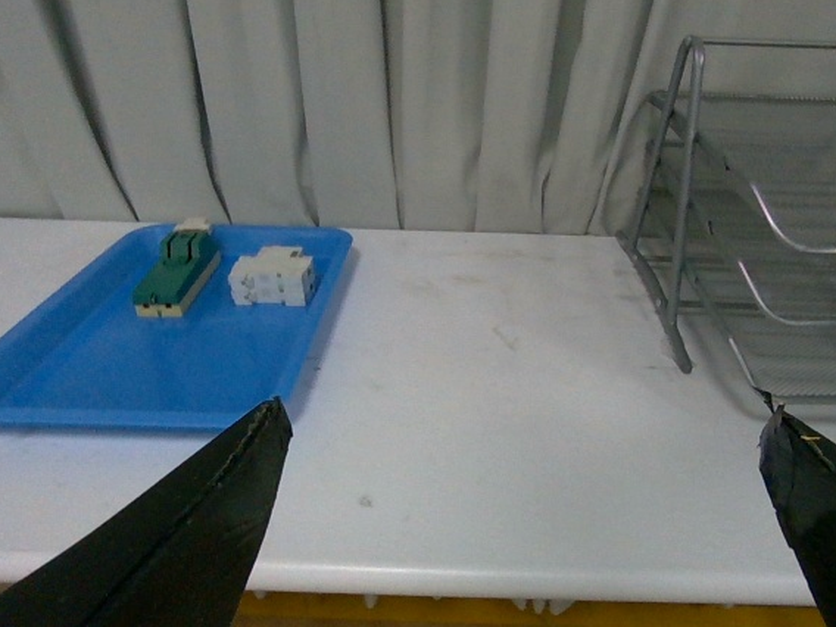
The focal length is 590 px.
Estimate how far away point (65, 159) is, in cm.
70.6
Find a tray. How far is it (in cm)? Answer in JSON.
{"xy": [83, 364], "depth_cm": 52.1}
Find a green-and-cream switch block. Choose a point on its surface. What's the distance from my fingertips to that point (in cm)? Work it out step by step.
Where the fingertips would meet: at (516, 406), depth ≈ 10.2 cm
Green-and-cream switch block: at (175, 270), depth ≈ 61.1 cm
Forward = object depth − fingertip depth = 61.1 − 10.2 = 50.9 cm
Right of the fingertips ≈ -31.0 cm
Down from the fingertips ≈ -3.4 cm
Straight-line distance = √(forward² + right² + down²) = √(50.9² + (-31.0)² + (-3.4)²) = 59.7 cm
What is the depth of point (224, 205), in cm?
75.5
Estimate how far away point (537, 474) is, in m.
0.431
